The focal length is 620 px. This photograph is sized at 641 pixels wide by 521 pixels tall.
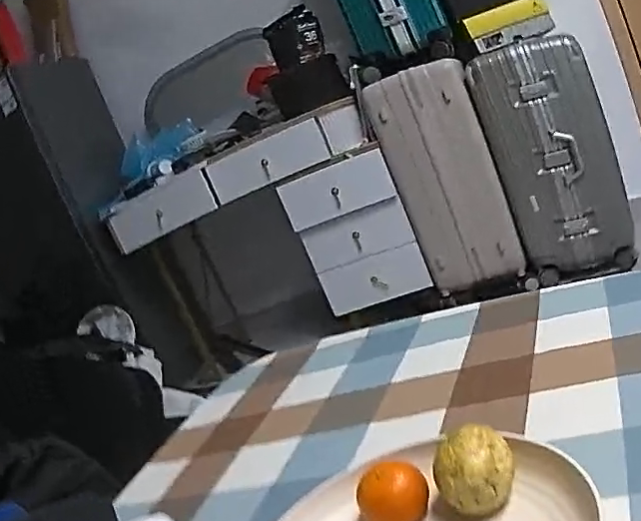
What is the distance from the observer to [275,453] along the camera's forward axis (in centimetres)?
51.9

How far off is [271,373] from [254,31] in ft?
6.24

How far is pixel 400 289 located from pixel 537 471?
1.71m

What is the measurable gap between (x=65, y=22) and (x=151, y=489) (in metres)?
2.57

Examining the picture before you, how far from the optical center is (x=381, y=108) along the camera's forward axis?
1843 mm

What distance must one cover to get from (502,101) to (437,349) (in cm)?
135.1

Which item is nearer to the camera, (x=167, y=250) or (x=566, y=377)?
(x=566, y=377)

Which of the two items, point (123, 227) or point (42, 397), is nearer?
point (42, 397)

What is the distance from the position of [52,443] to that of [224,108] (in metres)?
1.85

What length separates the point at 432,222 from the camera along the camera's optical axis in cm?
190.5

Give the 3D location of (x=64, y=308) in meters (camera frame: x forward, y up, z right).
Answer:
(2.302, -0.139, -1.018)

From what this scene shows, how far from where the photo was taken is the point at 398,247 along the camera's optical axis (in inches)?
77.71

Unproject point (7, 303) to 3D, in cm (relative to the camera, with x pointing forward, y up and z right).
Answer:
(240.0, -10.2, -134.1)

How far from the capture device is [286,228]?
2.45 metres

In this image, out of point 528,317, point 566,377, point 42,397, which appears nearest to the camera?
point 566,377

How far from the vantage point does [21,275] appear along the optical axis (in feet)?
7.62

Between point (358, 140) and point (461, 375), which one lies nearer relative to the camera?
point (461, 375)

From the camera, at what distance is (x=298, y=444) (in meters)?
0.52

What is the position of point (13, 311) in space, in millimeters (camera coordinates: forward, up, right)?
(2402, -138, -1314)

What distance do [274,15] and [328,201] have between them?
87.2 centimetres

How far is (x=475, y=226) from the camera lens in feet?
6.13

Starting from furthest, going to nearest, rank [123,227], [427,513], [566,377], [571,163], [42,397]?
[123,227] → [571,163] → [42,397] → [566,377] → [427,513]

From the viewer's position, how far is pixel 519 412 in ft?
1.37
